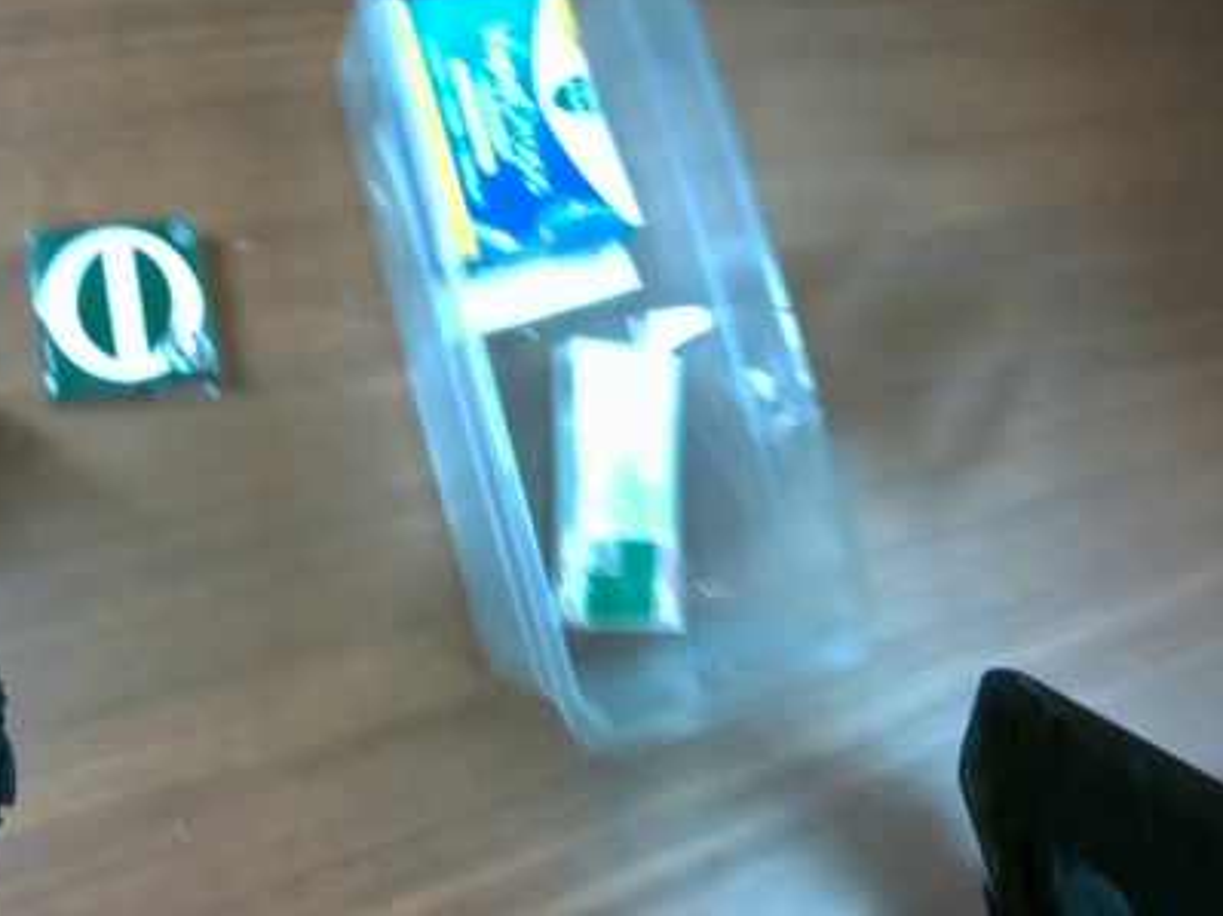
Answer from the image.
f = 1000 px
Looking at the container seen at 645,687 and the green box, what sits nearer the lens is the green box.
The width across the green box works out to 0.06 meters.
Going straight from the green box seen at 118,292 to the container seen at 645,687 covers 0.27 meters.
